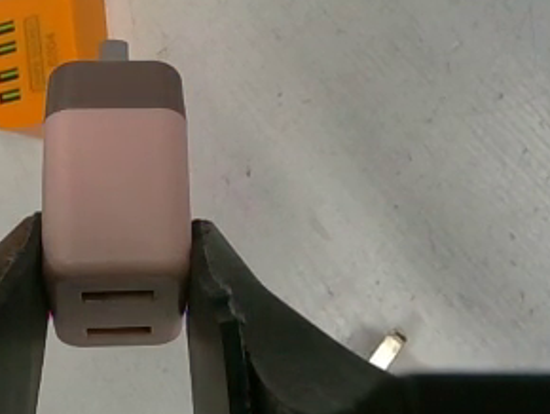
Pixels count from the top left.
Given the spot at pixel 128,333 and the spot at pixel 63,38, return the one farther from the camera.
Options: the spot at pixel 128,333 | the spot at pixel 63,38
the spot at pixel 63,38

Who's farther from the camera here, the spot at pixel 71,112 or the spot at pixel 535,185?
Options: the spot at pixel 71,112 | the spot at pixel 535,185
the spot at pixel 535,185

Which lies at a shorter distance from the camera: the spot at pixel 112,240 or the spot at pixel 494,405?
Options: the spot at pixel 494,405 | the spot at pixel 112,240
the spot at pixel 494,405

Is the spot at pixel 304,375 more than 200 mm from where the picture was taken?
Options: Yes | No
No

